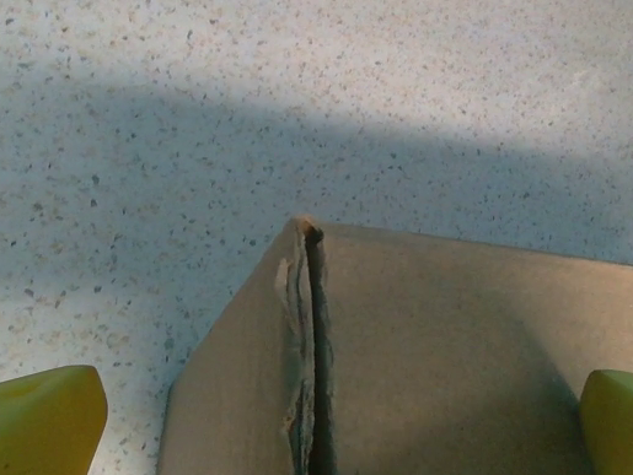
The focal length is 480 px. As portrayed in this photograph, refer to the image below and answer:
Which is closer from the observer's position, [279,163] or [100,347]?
[100,347]

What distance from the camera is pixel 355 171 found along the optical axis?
0.931 ft

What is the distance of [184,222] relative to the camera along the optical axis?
0.236 metres

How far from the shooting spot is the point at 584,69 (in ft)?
1.356

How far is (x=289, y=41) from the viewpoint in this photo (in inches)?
11.61

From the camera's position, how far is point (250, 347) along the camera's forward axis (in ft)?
0.326

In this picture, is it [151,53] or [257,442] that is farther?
[151,53]

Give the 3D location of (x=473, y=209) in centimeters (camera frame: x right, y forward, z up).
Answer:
(10.3, 31.0, 1.9)

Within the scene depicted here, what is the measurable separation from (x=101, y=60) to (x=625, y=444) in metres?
0.264

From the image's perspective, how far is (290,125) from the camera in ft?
0.906

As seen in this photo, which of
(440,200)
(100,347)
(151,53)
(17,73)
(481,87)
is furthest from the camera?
(481,87)

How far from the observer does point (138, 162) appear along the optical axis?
0.774 ft

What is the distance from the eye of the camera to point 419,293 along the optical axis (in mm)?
90

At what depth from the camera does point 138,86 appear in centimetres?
24.8

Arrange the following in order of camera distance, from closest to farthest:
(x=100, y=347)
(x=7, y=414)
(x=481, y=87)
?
(x=7, y=414) → (x=100, y=347) → (x=481, y=87)

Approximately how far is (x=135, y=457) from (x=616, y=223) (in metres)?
0.362

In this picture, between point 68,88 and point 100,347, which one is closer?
point 100,347

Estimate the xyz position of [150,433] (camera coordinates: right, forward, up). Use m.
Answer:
(-0.069, 0.203, -0.082)

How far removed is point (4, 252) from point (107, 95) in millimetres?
90

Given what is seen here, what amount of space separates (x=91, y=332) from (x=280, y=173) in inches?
4.77

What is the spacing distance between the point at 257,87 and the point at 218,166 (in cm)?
5.8

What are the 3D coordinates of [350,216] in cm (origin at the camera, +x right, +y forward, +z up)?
(2.0, 27.2, 1.2)

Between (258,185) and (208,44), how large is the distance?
90 mm
